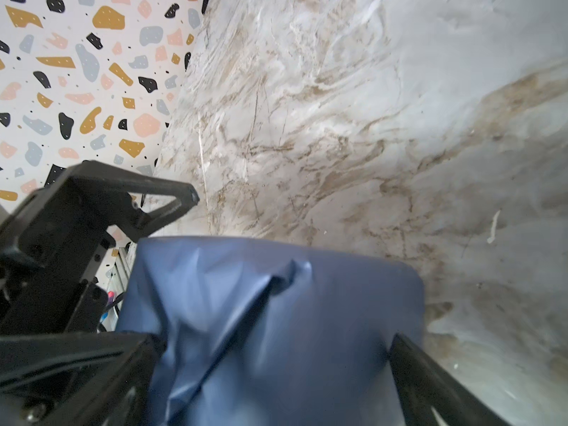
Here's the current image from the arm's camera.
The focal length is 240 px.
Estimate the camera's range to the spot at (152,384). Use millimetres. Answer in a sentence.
From the viewpoint of this photo, the spot at (152,384) is 95 mm away.
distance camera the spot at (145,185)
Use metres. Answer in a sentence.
The spot at (145,185) appears at a camera distance of 0.15 m.
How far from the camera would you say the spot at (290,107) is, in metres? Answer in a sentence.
The spot at (290,107) sits 0.28 m from the camera.
